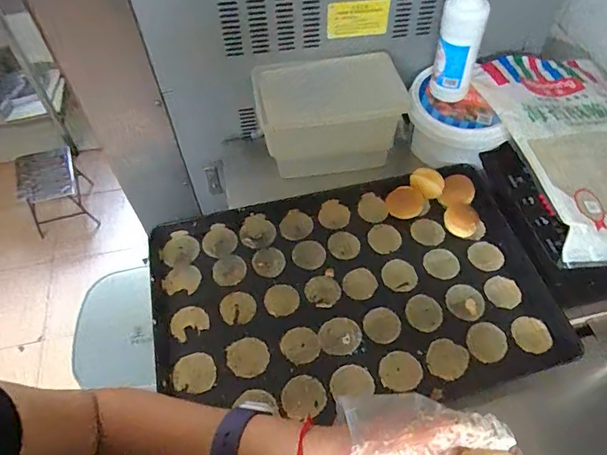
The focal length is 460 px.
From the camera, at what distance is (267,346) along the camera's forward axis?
68.5 cm

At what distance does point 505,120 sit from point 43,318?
5.049 feet

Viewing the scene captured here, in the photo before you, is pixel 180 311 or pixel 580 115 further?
pixel 580 115

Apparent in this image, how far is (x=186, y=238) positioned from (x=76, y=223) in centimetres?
114.0

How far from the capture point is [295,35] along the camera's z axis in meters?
0.817

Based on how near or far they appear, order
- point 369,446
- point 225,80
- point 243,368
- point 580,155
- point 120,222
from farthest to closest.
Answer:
point 120,222 > point 225,80 > point 580,155 > point 243,368 > point 369,446

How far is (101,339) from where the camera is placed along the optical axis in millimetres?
1062

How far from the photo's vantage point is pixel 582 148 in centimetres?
76.0

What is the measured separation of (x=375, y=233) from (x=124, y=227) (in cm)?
125.3

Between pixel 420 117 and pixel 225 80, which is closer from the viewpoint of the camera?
pixel 420 117

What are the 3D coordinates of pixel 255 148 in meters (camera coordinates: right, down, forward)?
(-0.098, -0.163, 0.957)

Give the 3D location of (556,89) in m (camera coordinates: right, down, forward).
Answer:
(0.496, -0.271, 0.858)

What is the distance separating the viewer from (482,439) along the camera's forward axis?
0.289 metres

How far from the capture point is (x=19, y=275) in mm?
1650

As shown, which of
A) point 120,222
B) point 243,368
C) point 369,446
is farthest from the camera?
point 120,222

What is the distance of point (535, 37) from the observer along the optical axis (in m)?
0.966

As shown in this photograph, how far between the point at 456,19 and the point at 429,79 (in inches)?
6.33

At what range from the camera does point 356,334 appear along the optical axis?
27.14 inches

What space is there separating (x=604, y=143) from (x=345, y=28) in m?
0.506

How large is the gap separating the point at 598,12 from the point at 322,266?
804 millimetres

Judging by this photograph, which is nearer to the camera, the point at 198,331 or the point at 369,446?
the point at 369,446

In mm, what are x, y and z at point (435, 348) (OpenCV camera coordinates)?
(197, 181, 670)

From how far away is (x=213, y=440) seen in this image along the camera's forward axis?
345 millimetres
